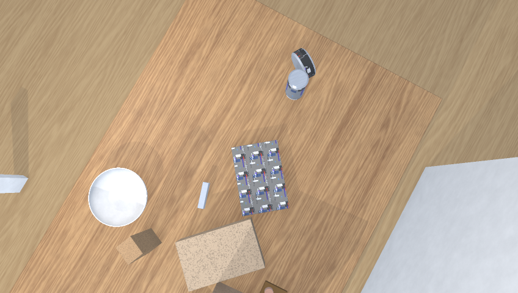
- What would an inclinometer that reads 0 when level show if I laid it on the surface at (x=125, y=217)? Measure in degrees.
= 32
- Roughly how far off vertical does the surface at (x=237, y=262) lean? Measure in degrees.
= 90
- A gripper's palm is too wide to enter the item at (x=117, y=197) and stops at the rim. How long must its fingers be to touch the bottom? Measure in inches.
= 1.6
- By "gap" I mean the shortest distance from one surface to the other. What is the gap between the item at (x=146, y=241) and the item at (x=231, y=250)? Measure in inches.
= 2.1
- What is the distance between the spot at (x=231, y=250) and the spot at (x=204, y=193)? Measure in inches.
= 6.8
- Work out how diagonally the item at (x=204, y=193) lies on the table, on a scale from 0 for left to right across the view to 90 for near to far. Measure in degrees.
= 79
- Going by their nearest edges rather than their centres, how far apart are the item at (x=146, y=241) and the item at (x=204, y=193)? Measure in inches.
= 5.6
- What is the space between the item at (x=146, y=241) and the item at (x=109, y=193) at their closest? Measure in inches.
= 1.6
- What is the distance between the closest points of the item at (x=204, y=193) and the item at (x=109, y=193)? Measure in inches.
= 5.5
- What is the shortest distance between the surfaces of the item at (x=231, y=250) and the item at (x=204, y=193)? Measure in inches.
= 2.4
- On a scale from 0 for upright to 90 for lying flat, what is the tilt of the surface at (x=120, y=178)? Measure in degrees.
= 62
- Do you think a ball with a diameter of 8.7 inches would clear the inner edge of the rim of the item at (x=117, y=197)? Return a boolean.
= false
